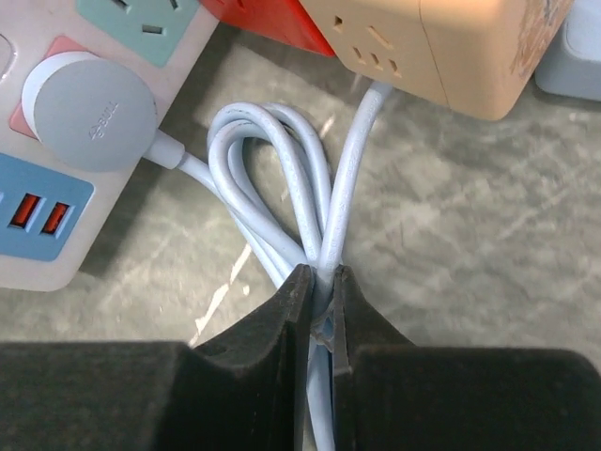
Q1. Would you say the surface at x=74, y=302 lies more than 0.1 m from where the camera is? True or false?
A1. true

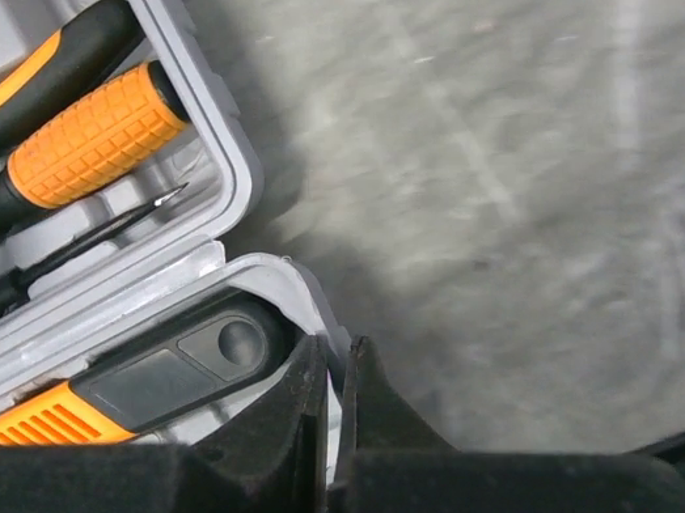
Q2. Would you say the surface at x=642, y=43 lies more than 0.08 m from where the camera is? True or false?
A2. true

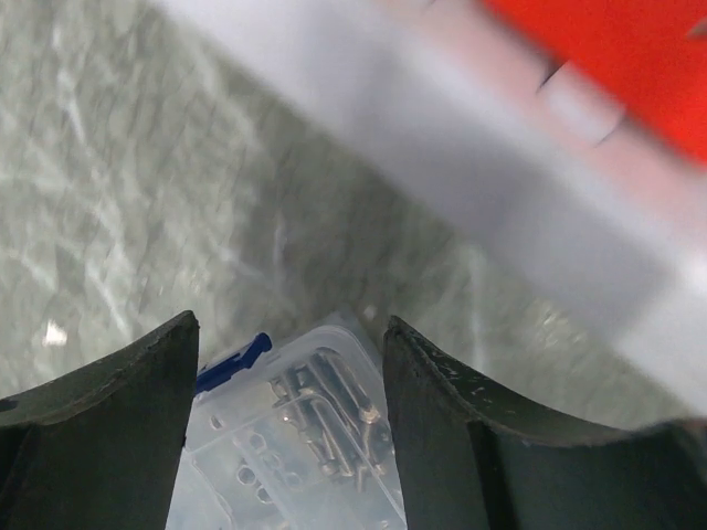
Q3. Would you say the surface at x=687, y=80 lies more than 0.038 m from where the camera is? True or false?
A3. true

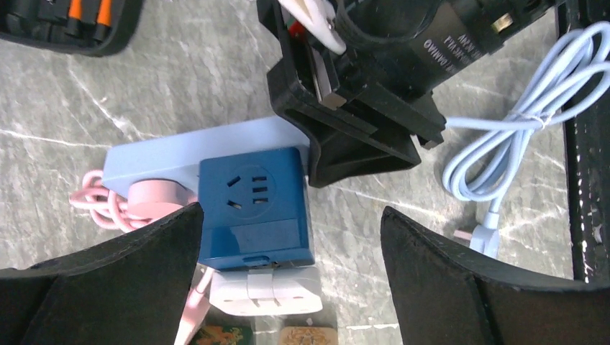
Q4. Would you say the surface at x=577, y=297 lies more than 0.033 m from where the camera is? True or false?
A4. true

